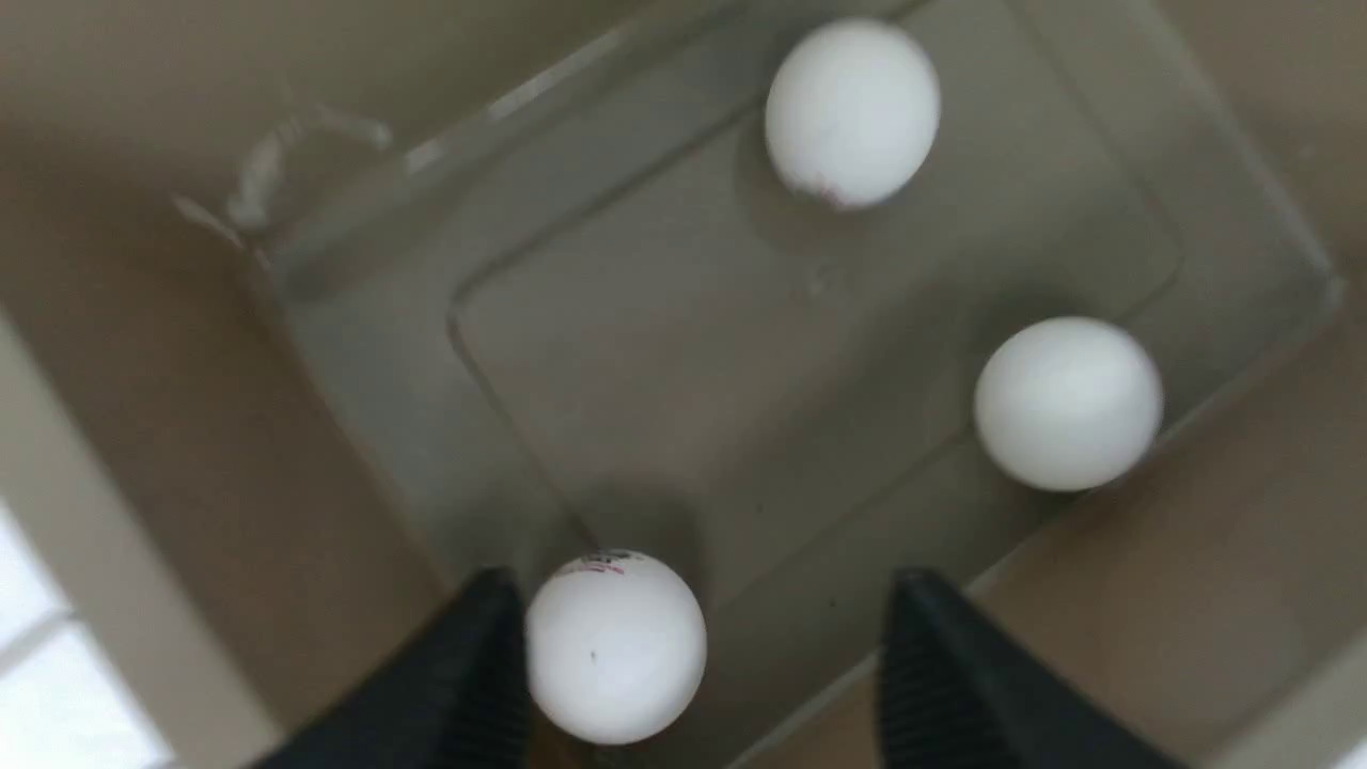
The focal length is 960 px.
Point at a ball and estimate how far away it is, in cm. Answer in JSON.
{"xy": [1070, 386], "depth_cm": 20.7}
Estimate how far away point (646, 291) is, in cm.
22.8
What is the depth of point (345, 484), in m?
0.202
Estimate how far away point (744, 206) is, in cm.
23.4
